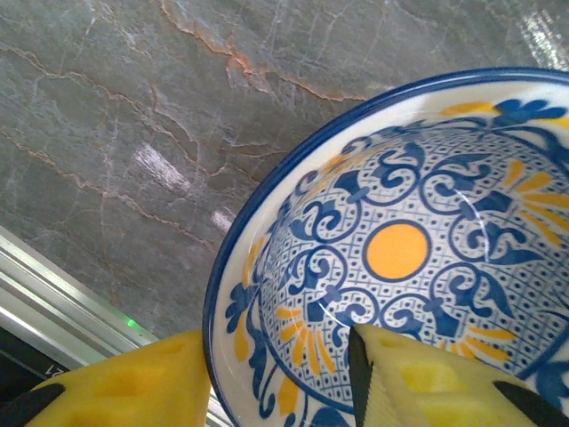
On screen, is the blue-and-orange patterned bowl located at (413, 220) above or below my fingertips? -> above
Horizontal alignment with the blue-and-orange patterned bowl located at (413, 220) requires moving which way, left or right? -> right
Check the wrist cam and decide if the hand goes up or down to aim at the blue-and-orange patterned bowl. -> up
